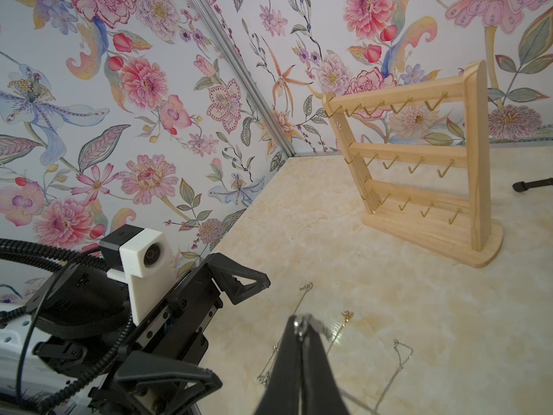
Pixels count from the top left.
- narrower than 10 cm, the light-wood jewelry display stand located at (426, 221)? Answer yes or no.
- no
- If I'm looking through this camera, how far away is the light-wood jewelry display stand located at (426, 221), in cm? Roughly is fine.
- roughly 45 cm
